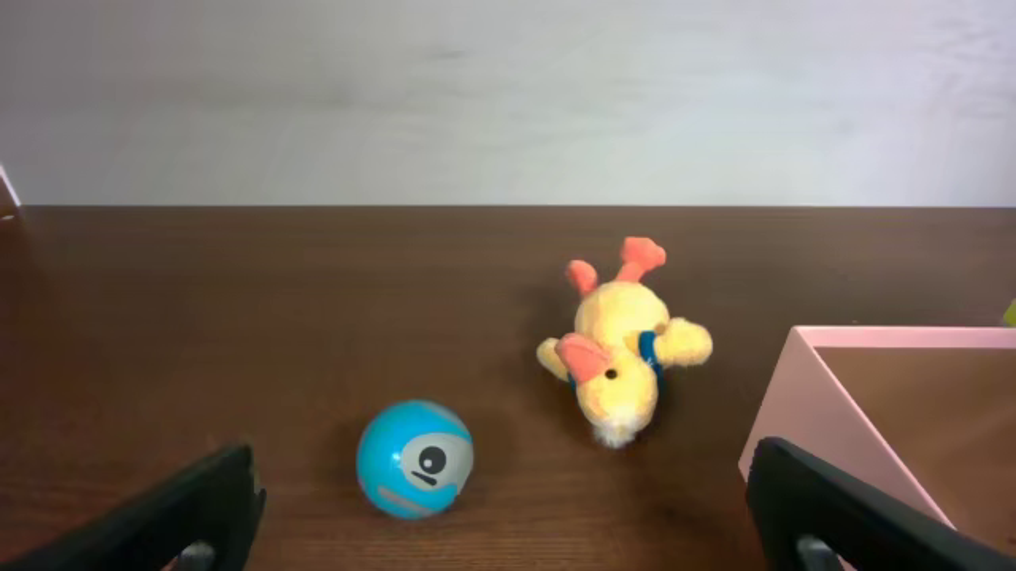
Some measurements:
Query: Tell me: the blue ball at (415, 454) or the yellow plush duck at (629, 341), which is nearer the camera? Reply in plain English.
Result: Between the blue ball at (415, 454) and the yellow plush duck at (629, 341), the lens is nearest to the blue ball.
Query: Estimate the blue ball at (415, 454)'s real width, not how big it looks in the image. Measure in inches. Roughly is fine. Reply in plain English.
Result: The blue ball at (415, 454) is approximately 2 inches in width.
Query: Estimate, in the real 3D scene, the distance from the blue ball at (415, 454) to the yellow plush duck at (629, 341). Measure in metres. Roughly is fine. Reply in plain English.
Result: distance from the blue ball at (415, 454) to the yellow plush duck at (629, 341) is roughly 0.15 metres
